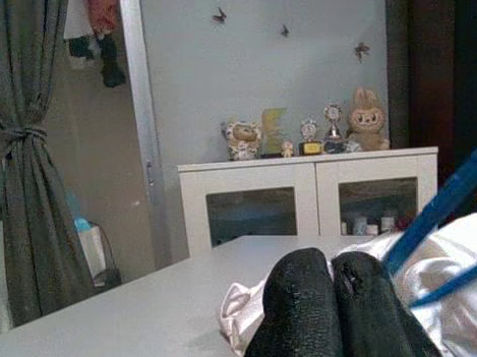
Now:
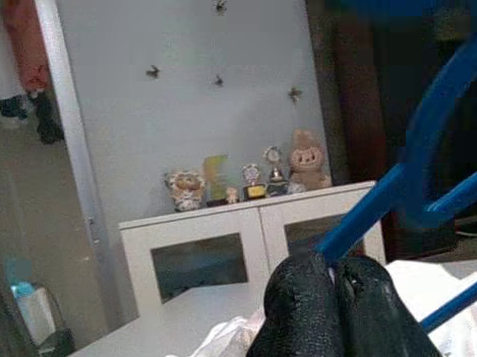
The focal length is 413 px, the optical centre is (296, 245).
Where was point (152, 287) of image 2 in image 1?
[204, 230]
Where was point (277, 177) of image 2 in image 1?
[334, 135]
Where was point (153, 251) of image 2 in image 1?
[207, 196]
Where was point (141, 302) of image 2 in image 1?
[193, 244]
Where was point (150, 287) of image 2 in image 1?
[202, 230]
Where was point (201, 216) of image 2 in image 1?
[257, 166]
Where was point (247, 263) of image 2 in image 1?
[298, 217]
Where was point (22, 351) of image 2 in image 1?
[80, 279]
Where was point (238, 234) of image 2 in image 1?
[292, 188]
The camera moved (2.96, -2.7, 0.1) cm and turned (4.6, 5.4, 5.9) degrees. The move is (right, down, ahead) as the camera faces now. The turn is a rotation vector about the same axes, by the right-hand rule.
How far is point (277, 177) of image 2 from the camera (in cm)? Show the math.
In image 1: (334, 135)
Lens distortion: small
Corrected for the turn = (334, 135) rotated by (-4.6, -5.4, -5.9) degrees = (285, 169)
Parallax in x = 285 − 277 = 8 px, too small to triangulate
Estimated depth ≈ 149.6 cm
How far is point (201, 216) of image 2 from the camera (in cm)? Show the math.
In image 1: (257, 166)
Lens distortion: small
Corrected for the turn = (257, 166) rotated by (-4.6, -5.4, -5.9) degrees = (212, 205)
Parallax in x = 212 − 201 = 11 px
Pixels from centre = 212 − 296 = -84 px
Depth = (focal length × move right − pixels from centre × move ahead) / parallax = (413 × 2.96 − (-84) × 0.1) / 11 = (1222.48 − (-8.4)) / 11 = 1230.88 / 11 = 111.9 cm
